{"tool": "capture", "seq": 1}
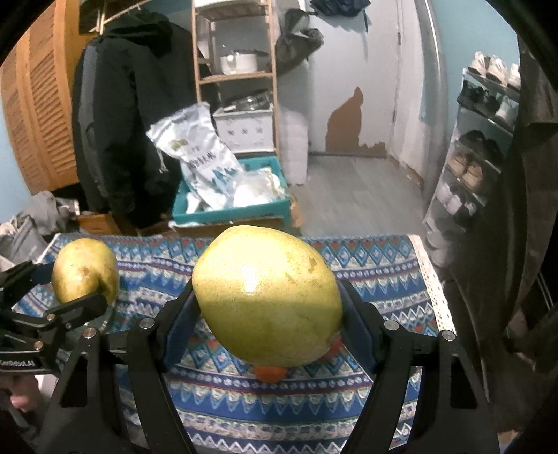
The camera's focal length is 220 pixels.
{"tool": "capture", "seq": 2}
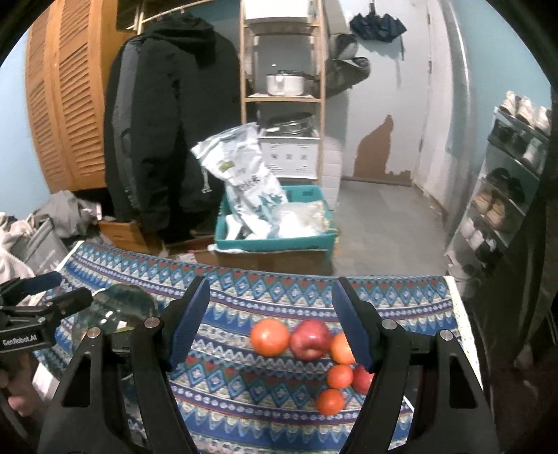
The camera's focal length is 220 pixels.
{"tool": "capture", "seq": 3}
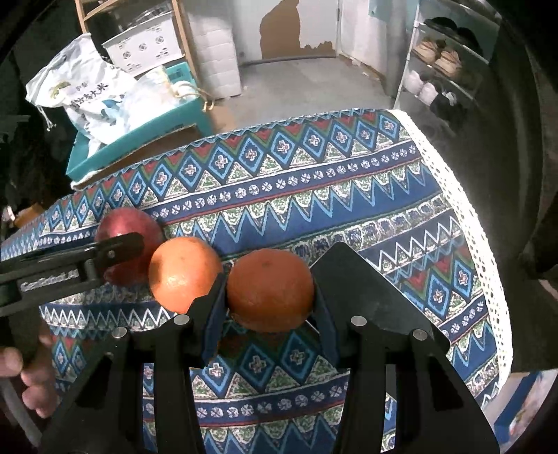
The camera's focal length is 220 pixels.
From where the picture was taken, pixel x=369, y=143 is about 226 mm away.
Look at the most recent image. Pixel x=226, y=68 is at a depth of 798 mm.
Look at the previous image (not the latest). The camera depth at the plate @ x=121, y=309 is 387 mm.
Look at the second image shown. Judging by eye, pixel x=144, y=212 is 634 mm from the camera.
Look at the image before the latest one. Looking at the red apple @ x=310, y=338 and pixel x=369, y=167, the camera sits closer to the red apple @ x=310, y=338.
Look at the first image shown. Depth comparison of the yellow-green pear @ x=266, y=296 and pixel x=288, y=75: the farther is pixel x=288, y=75.
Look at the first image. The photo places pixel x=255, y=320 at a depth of 75 mm.
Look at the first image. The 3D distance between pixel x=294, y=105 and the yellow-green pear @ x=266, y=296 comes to 1103 mm.
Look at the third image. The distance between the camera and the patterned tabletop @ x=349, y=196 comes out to 210 mm.
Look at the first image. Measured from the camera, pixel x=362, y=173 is 1412 mm away.
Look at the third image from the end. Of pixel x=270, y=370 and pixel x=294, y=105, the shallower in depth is pixel x=270, y=370.
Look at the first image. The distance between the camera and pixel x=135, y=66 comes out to 453 mm.
